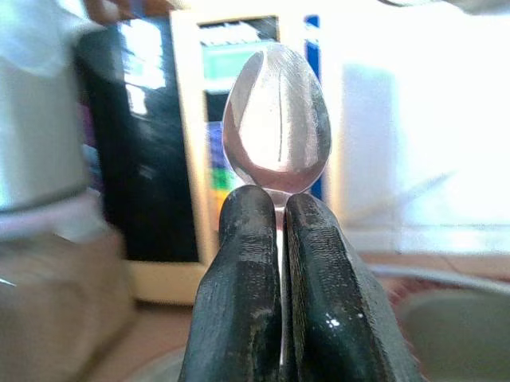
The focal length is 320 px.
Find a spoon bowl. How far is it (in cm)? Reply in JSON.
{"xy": [276, 119], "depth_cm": 11.1}
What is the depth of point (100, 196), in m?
0.313
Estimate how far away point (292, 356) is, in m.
0.065
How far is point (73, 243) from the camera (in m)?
0.251
